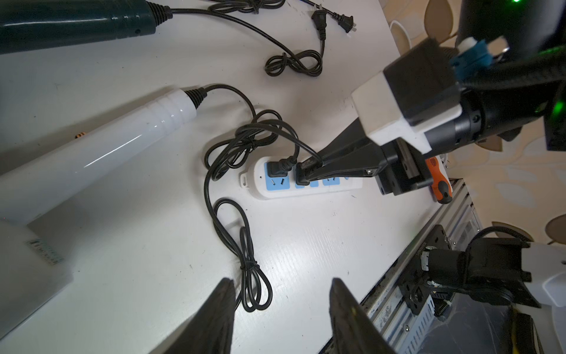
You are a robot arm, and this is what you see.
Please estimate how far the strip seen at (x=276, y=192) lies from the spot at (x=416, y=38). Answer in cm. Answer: 60.5 cm
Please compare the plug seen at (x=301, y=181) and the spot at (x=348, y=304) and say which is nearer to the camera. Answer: The spot at (x=348, y=304)
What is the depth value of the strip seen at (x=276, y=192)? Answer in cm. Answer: 24.5 cm
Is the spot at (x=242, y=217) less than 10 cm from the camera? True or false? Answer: False
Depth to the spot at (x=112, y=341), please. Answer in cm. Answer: 17.4 cm
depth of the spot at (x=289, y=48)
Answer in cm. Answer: 33.6 cm
